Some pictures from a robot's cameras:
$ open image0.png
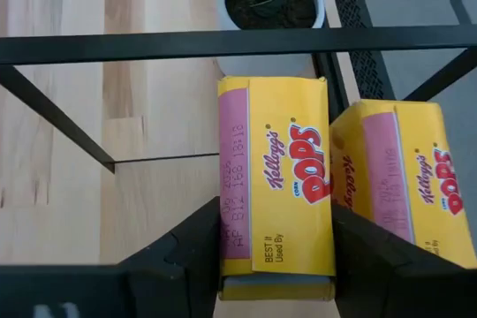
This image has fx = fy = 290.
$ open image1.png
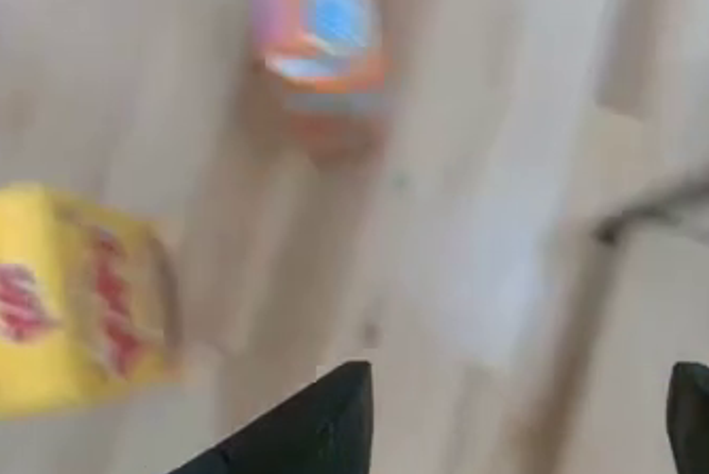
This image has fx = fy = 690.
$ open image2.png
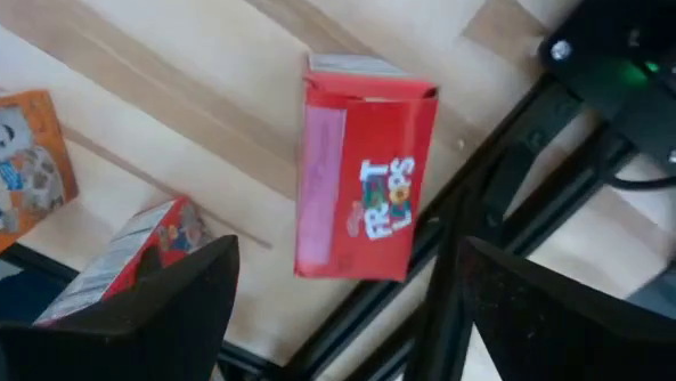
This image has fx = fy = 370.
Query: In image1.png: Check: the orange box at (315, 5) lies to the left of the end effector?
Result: yes
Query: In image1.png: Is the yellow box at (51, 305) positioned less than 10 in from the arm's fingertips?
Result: yes
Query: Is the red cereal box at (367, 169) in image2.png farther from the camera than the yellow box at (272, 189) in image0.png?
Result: yes
